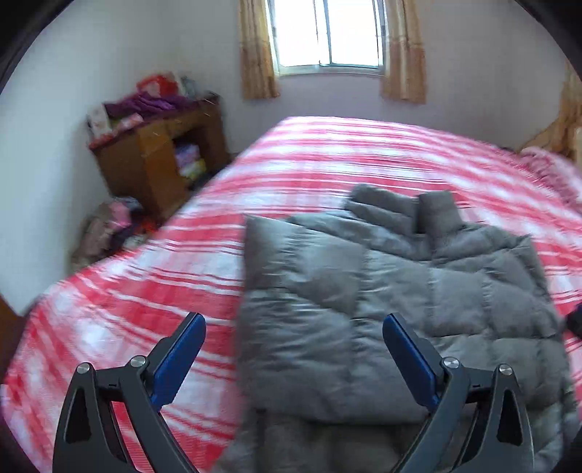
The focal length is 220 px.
Is pixel <472, 221> further away from the camera than the wooden desk at <145, 160>?
A) Yes
B) No
B
Is the bed at <327, 163> further away from the camera than pixel <200, 140>?
A) No
B) Yes
A
Is pixel <166, 269> further away from the camera than pixel <222, 104>?
A) No
B) Yes
A
Is pixel <439, 169> further away from the camera than pixel <219, 343>?
A) No
B) Yes
B
How far is pixel <150, 217> from where the picture was taken?
A) 95.9 inches
B) 54.4 inches
B
